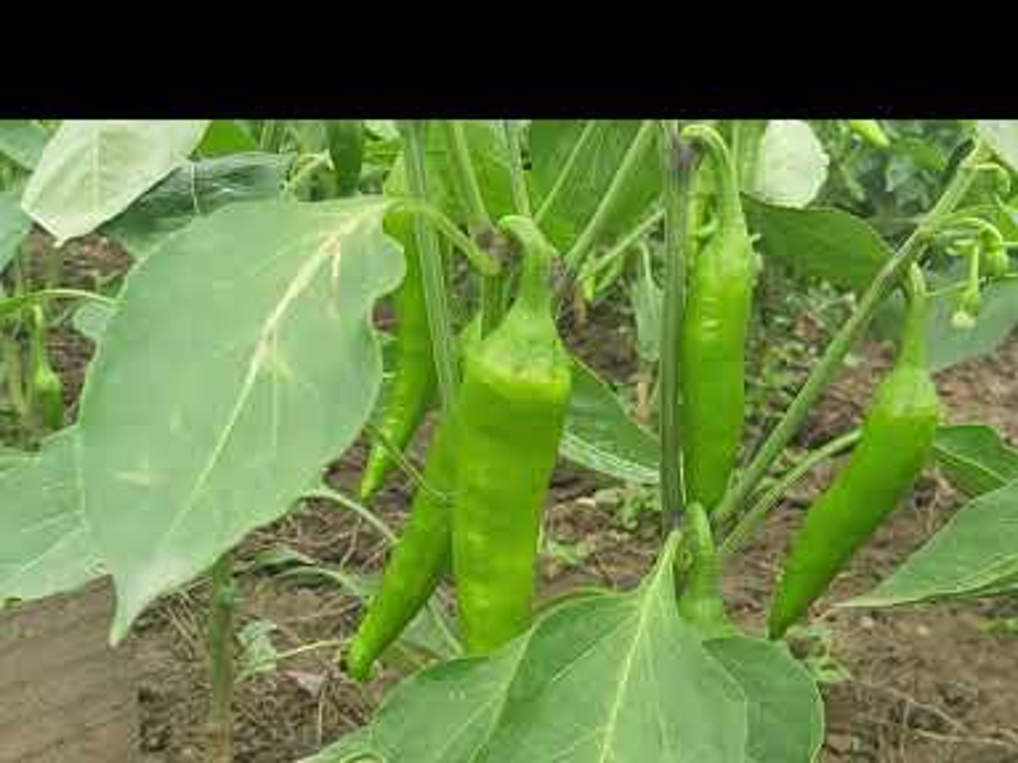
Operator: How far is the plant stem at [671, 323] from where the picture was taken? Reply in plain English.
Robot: From the viewpoint of this photo, the plant stem at [671, 323] is 732 millimeters away.
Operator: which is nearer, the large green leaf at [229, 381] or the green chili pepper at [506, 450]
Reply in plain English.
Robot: Measured from the camera, the closer of the large green leaf at [229, 381] and the green chili pepper at [506, 450] is the large green leaf.
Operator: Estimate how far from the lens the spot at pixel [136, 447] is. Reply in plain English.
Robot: The spot at pixel [136, 447] lies at roughly 565 millimeters from the camera.
